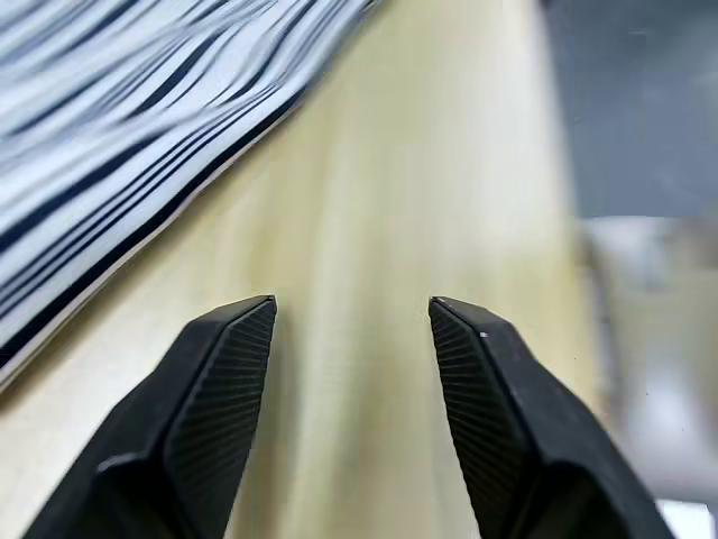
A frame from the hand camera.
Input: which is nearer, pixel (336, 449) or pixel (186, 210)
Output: Pixel (336, 449)
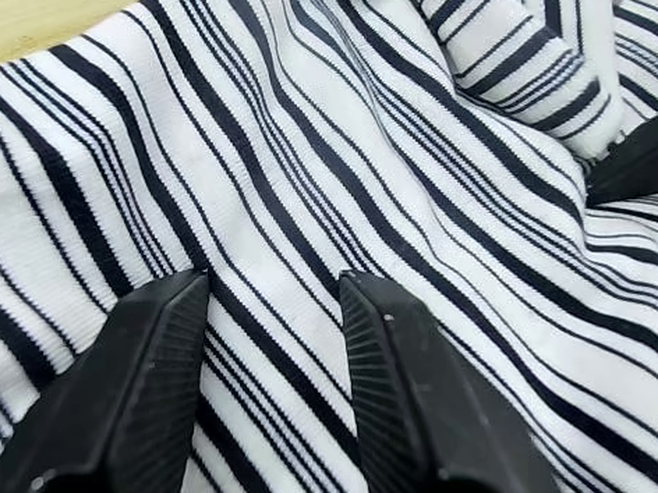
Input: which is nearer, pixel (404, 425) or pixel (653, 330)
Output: Pixel (404, 425)
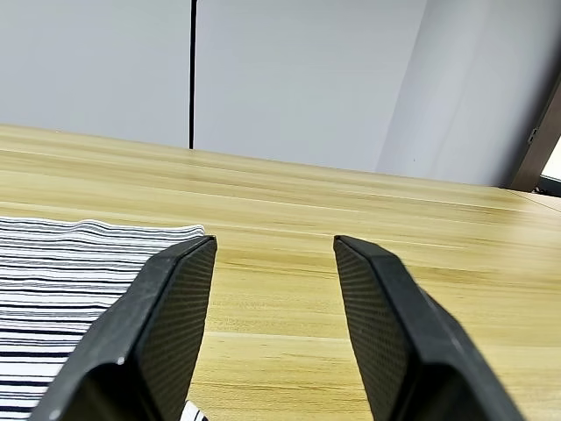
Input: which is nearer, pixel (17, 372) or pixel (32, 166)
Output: Pixel (17, 372)
